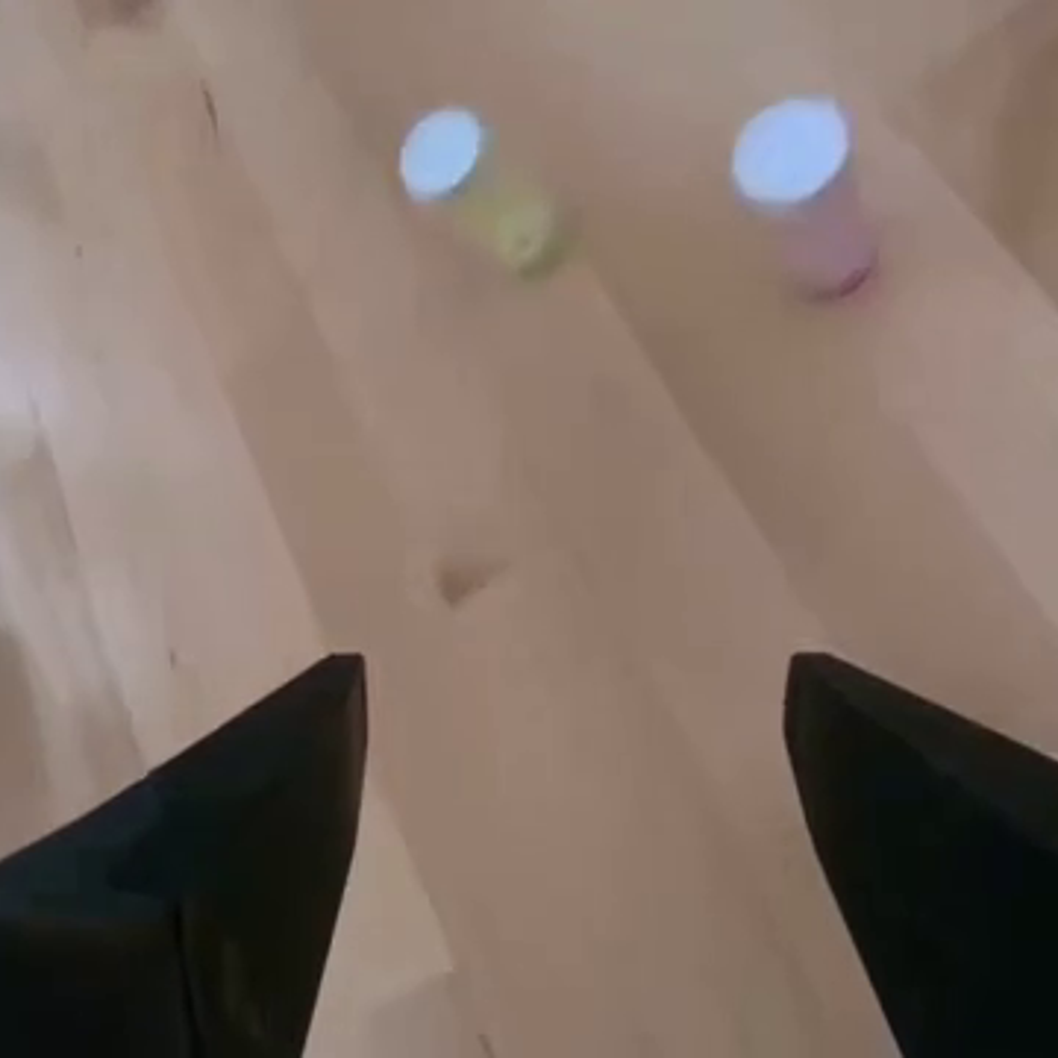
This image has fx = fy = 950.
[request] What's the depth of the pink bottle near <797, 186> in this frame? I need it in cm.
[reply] The depth is 21.3 cm.
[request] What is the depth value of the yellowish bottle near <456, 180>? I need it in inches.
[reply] Around 10.1 in.
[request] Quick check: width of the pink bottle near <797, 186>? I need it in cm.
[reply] My estimate is 2.4 cm.
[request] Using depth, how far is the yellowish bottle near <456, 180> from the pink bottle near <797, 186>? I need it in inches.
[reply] They're about 3.6 in apart.
